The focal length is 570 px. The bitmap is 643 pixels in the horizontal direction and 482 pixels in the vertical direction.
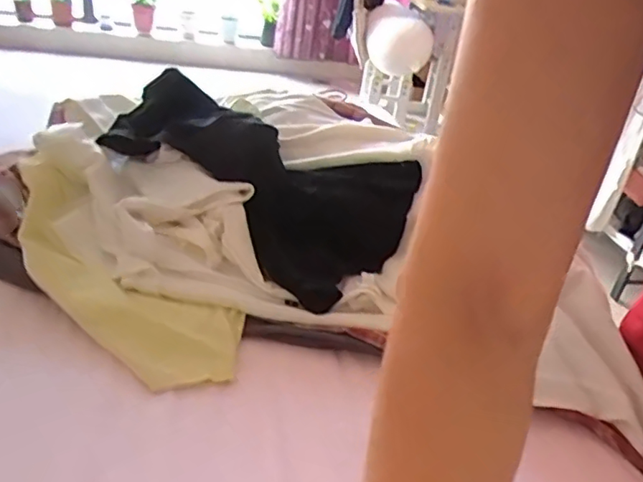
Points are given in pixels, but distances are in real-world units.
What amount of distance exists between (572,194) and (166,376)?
39.0 cm

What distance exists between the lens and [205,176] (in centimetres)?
66.1

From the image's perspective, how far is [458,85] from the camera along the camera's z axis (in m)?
0.25

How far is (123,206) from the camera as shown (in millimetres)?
608

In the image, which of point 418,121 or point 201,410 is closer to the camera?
point 201,410

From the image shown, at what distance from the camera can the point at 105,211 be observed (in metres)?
0.61

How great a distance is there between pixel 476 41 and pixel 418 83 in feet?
8.63

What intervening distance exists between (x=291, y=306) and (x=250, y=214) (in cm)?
11.7

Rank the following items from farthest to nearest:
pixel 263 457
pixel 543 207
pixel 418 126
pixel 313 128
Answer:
1. pixel 418 126
2. pixel 313 128
3. pixel 263 457
4. pixel 543 207

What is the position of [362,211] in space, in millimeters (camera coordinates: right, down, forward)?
(47, -33, 648)

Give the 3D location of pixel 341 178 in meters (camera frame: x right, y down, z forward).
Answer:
(0.024, -0.074, 0.681)

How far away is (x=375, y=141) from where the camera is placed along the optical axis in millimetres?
726

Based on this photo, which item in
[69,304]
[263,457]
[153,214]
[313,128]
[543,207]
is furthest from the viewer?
[313,128]

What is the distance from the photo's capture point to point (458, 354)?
24.8cm

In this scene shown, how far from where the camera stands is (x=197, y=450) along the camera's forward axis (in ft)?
1.49

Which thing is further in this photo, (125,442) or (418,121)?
(418,121)

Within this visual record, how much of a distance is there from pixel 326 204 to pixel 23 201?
0.34 m

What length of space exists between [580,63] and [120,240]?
492 millimetres

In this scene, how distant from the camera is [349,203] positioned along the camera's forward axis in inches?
25.72

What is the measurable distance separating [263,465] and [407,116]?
2380 millimetres

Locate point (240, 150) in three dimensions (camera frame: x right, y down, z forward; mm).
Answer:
(-99, -111, 698)

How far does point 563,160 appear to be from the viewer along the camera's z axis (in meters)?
0.23

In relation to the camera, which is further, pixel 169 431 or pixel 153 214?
pixel 153 214
